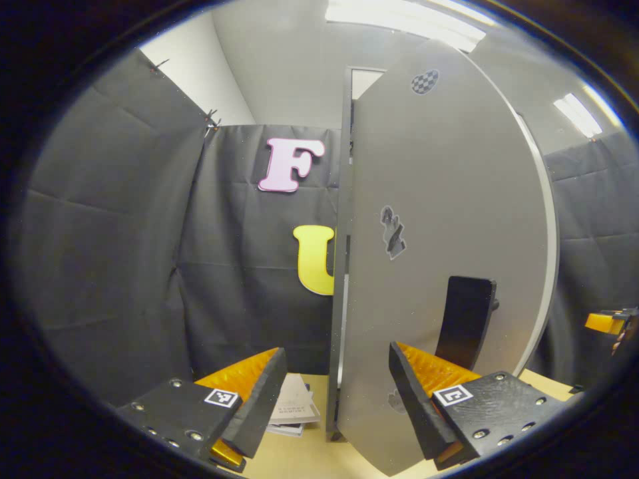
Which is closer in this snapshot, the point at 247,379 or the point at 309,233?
the point at 247,379

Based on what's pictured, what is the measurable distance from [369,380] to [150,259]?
84.1 centimetres

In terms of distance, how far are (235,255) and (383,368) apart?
0.789 meters

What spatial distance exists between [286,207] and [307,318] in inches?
21.95

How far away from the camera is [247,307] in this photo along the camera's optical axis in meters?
0.830

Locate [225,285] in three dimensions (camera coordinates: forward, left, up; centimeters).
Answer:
(82.9, 40.5, -21.8)

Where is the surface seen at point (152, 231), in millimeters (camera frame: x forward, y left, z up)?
(656, 666, 40)

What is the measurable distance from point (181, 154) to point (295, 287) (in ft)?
2.971

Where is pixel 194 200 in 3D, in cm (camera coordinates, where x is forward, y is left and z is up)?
(87.3, 59.9, 21.0)

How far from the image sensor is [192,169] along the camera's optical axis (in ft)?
2.917

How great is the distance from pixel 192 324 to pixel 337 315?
790mm

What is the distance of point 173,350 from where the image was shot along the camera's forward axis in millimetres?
613

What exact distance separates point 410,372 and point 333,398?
0.355 meters

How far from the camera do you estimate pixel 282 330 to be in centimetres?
83.5

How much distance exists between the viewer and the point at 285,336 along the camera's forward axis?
83.2 centimetres

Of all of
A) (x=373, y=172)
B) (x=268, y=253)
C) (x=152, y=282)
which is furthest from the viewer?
(x=268, y=253)

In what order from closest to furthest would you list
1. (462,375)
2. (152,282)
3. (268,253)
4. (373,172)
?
1. (462,375)
2. (373,172)
3. (152,282)
4. (268,253)

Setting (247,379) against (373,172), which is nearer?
(247,379)

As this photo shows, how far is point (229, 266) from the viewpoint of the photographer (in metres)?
0.849

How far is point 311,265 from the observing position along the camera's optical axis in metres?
0.887

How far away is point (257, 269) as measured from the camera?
0.869 m

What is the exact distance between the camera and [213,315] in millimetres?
788

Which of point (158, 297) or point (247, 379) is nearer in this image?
point (247, 379)
